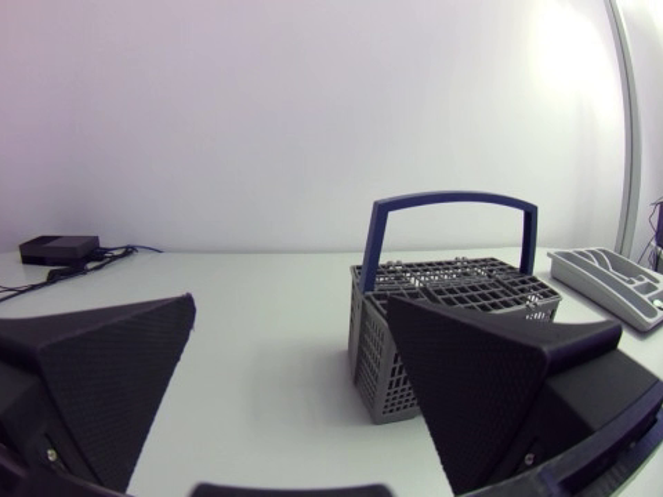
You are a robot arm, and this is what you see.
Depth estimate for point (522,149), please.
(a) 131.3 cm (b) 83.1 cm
(b)
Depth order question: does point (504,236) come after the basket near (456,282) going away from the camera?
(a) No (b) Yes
(b)
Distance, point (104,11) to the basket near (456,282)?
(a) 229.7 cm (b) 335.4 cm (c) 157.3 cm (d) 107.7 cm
(d)
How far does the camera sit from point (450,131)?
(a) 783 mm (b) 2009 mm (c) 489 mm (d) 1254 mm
(a)
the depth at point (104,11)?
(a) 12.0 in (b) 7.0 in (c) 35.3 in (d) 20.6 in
(d)
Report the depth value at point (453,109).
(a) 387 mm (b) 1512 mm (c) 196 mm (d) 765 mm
(d)
